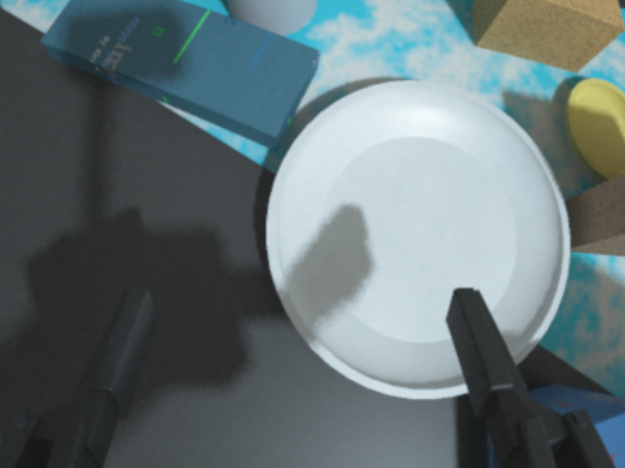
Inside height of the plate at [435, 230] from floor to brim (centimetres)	1.6
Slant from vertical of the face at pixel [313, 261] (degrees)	67
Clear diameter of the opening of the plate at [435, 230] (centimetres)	15.0
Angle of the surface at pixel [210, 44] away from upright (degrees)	90
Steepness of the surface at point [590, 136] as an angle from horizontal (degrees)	0
